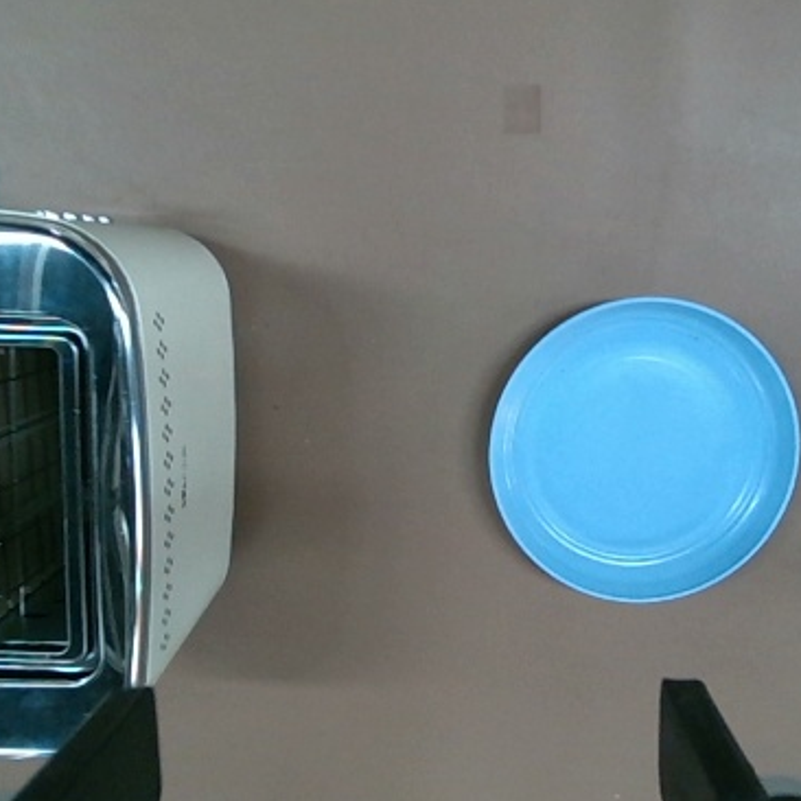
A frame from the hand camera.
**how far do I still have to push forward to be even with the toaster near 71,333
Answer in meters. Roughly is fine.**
0.20 meters

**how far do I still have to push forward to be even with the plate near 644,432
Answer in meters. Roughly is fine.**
0.39 meters

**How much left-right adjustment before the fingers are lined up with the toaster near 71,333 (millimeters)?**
158 millimeters to the left

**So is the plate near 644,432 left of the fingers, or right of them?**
right

